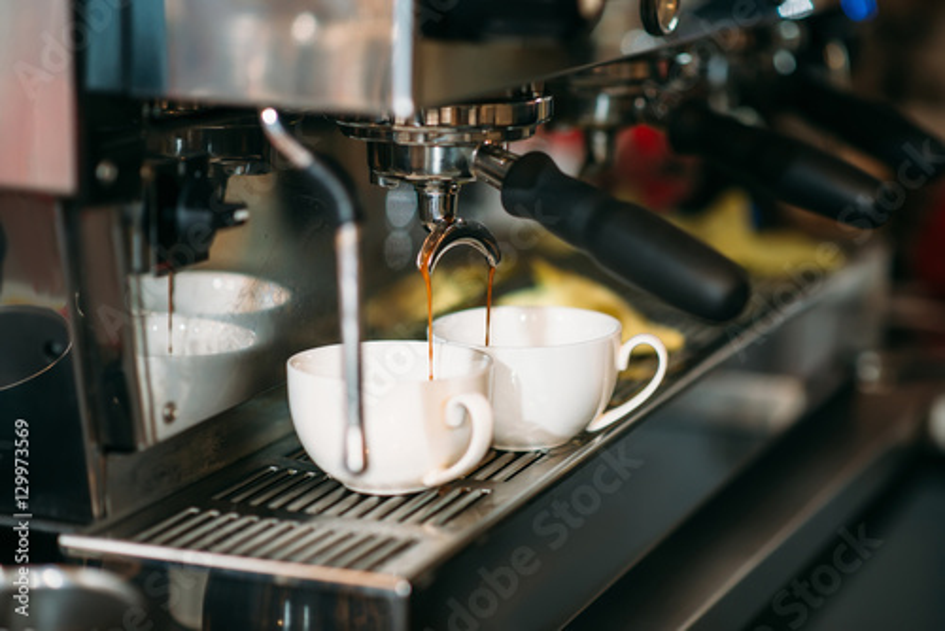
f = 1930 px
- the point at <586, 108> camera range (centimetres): 100.7
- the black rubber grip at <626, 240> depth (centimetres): 77.5
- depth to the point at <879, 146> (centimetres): 108.8
